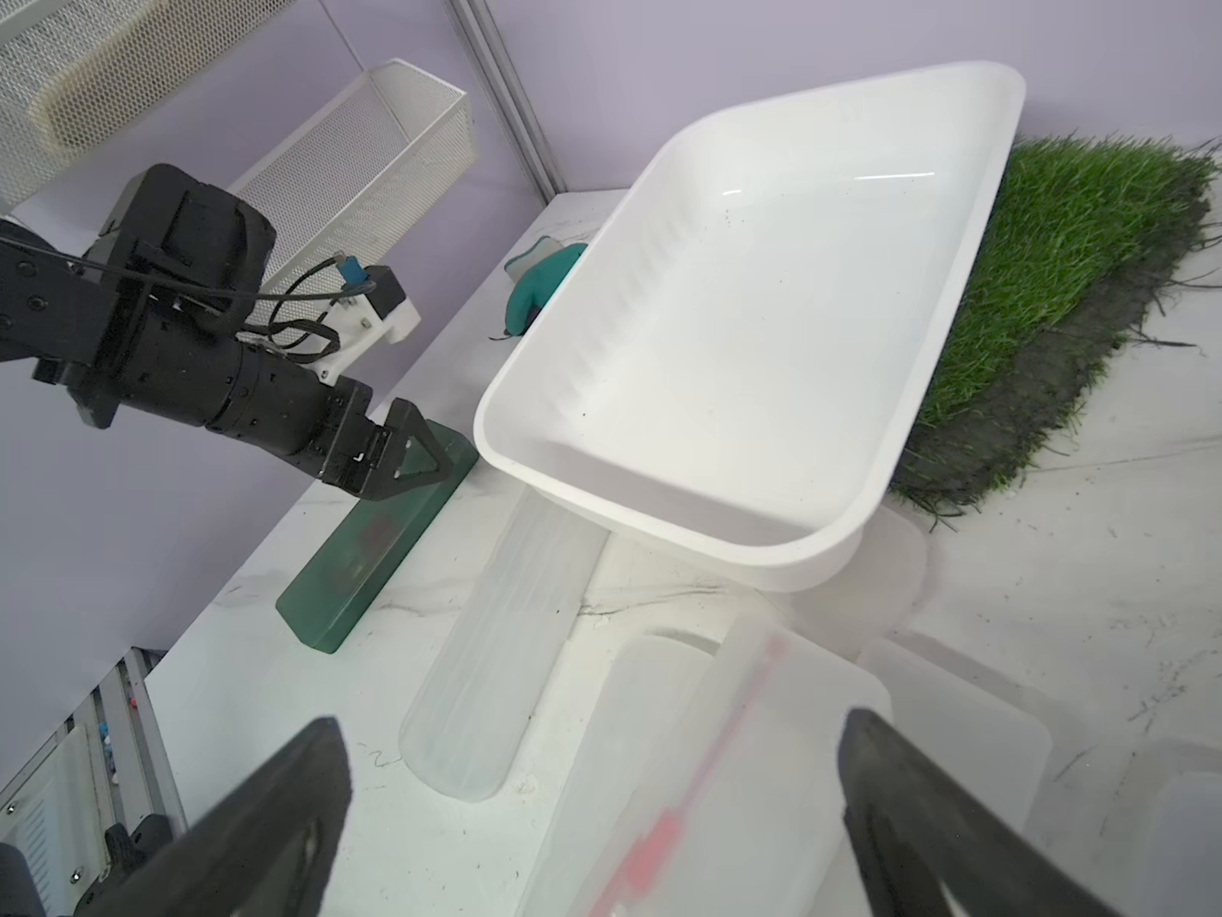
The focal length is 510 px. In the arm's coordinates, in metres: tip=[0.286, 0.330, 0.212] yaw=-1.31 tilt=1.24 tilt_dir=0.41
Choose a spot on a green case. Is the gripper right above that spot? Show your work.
Green case: pixel (321, 606)
Where the gripper would land: (746, 857)
Offset right in the picture ≈ -0.307 m
Offset up in the picture ≈ 0.164 m
Picture right, in the arm's axes = (cos(yaw), sin(yaw)) = (cos(-1.31), sin(-1.31)) = (0.258, -0.966)
Picture up, in the arm's axes = (-sin(yaw), cos(yaw)) = (0.966, 0.258)
Move = offset right * picture right + offset up * picture up = -0.307 * (0.258, -0.966) + 0.164 * (0.966, 0.258) = (0.079, 0.339) m
Goal = tip + move = (0.286, 0.330) + (0.079, 0.339) = (0.365, 0.669) m
Length of the move = sqrt(0.079^2 + 0.339^2) = 0.348 m
Lined up (within 0.02 m)? 0.348 >= 0.02, so no
